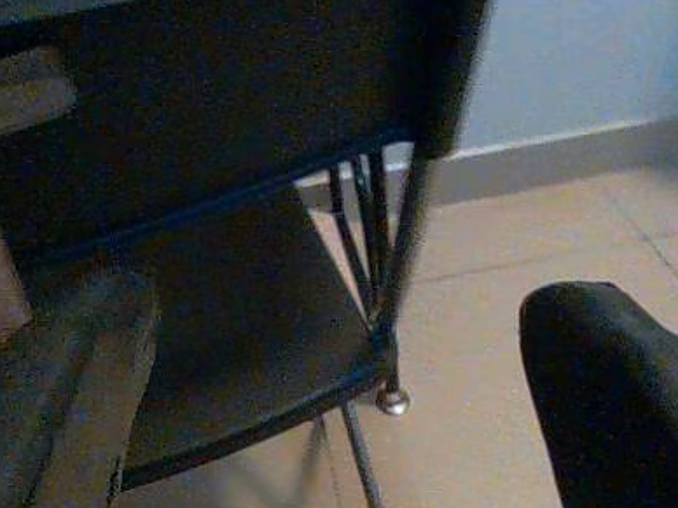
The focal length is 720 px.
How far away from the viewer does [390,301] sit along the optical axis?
0.542 m

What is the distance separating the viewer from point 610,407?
0.080 meters

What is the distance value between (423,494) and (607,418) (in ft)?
2.633

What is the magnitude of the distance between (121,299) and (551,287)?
0.058 m

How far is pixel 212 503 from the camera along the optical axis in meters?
0.843

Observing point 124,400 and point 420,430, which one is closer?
point 124,400

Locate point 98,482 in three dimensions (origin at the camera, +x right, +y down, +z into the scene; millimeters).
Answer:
(-25, 24, 73)

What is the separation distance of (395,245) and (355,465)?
43.9 cm

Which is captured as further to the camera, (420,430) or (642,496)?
(420,430)

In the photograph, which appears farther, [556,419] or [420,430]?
[420,430]

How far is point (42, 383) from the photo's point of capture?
0.221ft

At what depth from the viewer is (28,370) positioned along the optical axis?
0.226 ft

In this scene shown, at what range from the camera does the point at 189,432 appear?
0.509m

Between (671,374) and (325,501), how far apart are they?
810mm

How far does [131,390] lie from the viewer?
9.0cm

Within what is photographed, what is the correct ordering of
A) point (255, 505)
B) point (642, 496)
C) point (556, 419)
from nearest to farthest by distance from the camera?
point (642, 496) < point (556, 419) < point (255, 505)

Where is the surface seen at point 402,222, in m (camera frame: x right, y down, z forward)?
(0.043, -0.021, 0.497)

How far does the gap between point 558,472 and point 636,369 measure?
0.95 inches

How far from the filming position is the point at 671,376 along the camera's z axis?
7.4 cm

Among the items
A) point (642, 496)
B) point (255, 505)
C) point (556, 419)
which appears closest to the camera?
point (642, 496)

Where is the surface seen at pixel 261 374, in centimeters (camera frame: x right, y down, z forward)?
(-6.0, 9.2, 54.0)

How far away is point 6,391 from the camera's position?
0.217ft

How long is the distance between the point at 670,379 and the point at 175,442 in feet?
1.547
